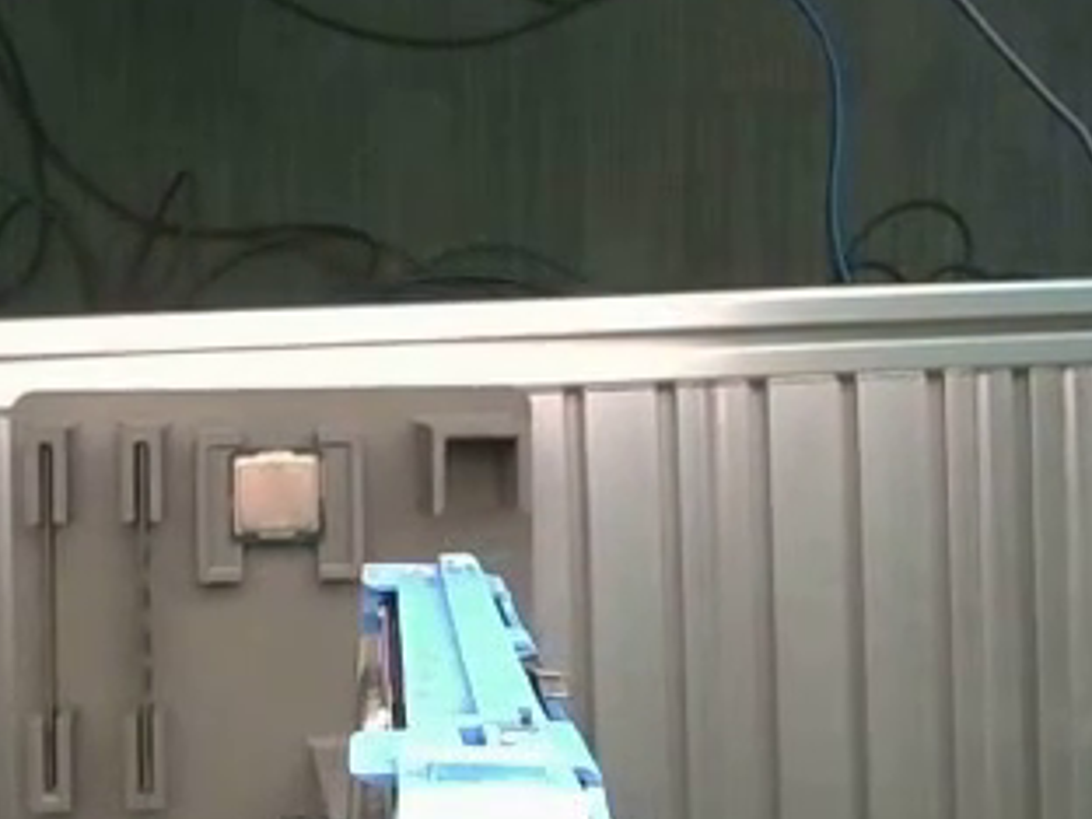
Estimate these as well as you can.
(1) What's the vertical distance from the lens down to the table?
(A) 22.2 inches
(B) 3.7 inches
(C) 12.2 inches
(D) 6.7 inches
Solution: (A) 22.2 inches
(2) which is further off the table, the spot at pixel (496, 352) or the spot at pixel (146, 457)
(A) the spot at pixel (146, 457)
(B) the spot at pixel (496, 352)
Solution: (A) the spot at pixel (146, 457)
